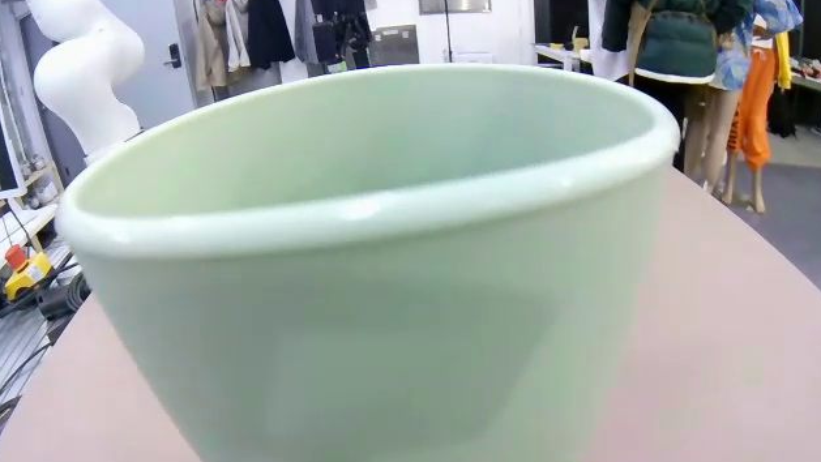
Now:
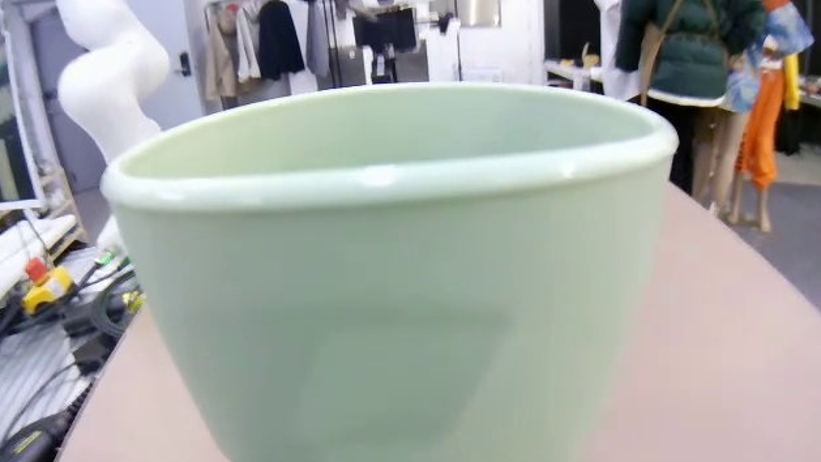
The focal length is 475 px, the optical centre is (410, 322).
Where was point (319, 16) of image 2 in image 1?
[307, 4]
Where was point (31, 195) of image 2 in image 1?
[13, 184]
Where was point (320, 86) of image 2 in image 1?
[310, 73]
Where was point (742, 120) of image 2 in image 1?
[733, 99]
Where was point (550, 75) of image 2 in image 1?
[540, 57]
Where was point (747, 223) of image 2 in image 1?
[742, 203]
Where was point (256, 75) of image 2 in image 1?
[246, 64]
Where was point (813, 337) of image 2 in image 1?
[787, 295]
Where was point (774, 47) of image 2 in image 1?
[764, 26]
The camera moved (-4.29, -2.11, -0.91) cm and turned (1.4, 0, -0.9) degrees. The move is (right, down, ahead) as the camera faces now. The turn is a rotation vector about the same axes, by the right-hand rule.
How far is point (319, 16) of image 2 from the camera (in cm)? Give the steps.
Match in image 1: (307, 4)
Lens distortion: too large to triangulate
Depth ≈ 306.9 cm
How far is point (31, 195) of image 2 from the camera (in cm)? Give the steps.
Match in image 1: (13, 184)
Lens distortion: too large to triangulate
Depth ≈ 67.7 cm
